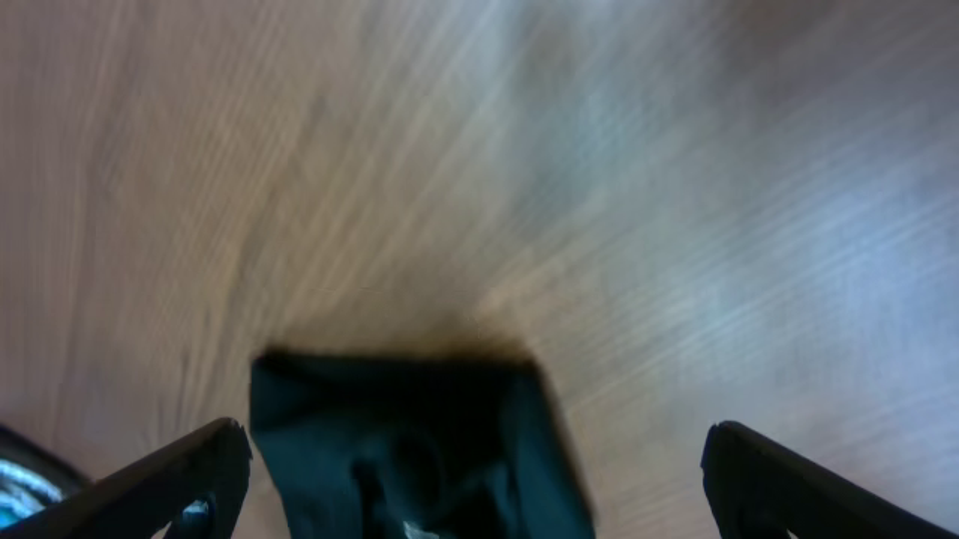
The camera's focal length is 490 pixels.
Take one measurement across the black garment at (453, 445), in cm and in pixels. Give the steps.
Physical span ≈ 19.3 cm
Edge pixels: (258, 445), (561, 445)
Apparent span = 561 − 258 = 303 px
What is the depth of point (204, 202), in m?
0.28
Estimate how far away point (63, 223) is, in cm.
33.0
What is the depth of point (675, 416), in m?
0.26
